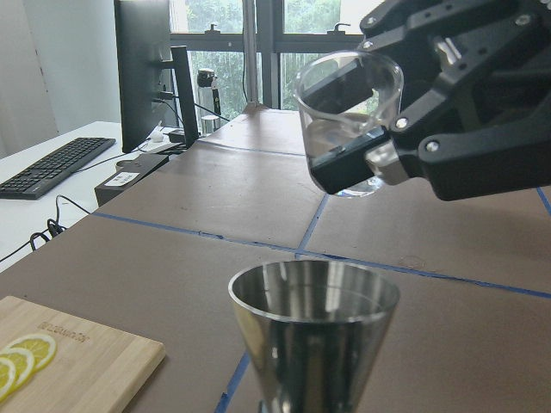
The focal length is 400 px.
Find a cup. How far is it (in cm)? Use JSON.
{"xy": [347, 95], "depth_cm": 19.4}
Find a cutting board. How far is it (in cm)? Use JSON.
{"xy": [102, 363], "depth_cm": 41.5}
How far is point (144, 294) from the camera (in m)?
0.537
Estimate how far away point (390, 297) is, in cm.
25.7
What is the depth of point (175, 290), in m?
0.545
